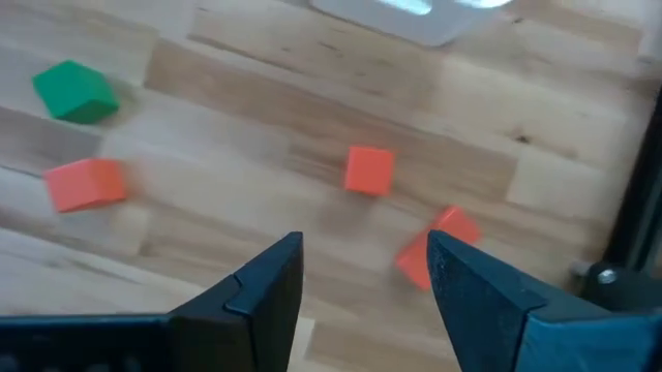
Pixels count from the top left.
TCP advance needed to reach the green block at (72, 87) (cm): 13.2
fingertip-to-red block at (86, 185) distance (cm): 21.2
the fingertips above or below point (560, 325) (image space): above
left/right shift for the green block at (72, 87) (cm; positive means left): 18.5
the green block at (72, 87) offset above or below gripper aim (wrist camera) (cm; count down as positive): -4.0
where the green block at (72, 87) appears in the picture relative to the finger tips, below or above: above
